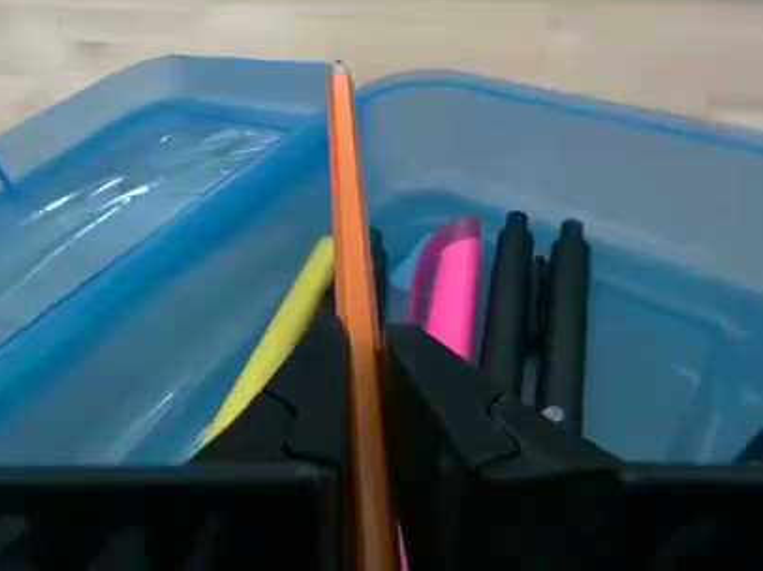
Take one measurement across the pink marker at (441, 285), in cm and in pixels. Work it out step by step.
True size: about 1.7 cm
Edges: (413, 284), (478, 288)
Size in the image = sqrt((478 - 413)^2 + (288 - 284)^2) = 65 px
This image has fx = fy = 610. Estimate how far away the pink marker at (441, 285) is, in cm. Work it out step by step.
Distance from the camera = focal length * true size / size in the image = 610 * 1.7 / 65 = 16.0 cm
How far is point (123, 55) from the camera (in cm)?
35.2
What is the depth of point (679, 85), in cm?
25.0
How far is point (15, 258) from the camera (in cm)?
21.3
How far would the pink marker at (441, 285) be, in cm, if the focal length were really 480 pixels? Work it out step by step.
Distance from the camera = focal length * true size / size in the image = 480 * 1.7 / 65 = 12.6 cm
